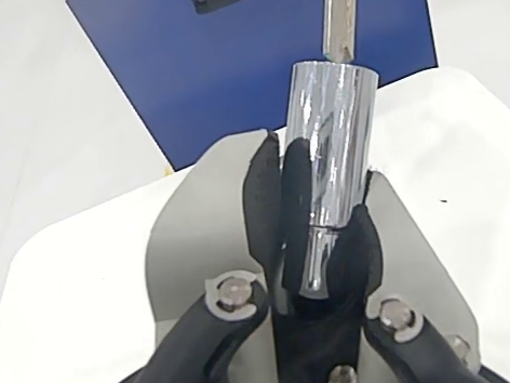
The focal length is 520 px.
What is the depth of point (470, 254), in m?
0.436
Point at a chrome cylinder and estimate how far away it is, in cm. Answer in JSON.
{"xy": [332, 94], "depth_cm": 11.3}
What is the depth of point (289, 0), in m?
0.617
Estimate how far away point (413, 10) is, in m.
0.663
